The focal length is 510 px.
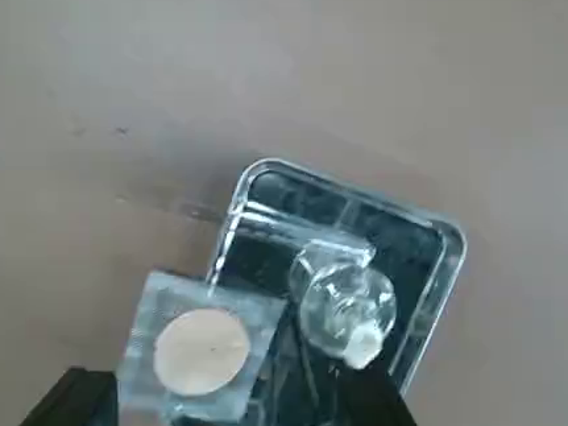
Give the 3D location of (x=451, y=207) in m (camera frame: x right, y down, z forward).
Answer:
(0.146, -0.005, 0.454)

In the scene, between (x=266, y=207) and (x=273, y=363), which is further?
(x=273, y=363)

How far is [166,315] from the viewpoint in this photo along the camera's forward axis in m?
0.415

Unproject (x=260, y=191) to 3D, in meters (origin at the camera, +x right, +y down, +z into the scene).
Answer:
(-0.021, -0.018, 0.434)

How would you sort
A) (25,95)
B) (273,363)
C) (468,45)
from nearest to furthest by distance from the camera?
1. (25,95)
2. (468,45)
3. (273,363)

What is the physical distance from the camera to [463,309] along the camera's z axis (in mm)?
473

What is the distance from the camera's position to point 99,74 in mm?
404

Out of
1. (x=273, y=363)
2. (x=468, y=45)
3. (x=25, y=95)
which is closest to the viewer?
(x=25, y=95)

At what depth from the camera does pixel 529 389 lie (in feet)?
1.626

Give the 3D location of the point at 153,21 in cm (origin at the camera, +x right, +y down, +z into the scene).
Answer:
(-10.4, -15.2, 40.0)

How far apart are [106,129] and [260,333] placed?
0.717 ft

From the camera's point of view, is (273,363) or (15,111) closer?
(15,111)

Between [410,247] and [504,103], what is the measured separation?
5.72 inches

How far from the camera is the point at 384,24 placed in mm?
419

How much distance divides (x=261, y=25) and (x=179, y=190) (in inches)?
5.90

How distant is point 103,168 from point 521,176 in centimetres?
36.0

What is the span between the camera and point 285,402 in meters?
0.474

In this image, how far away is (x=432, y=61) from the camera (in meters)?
0.428

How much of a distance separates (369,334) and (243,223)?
0.141 m

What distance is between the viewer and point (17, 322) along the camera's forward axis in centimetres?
43.5

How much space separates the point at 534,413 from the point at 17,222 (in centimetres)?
51.0

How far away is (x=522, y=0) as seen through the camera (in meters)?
0.426
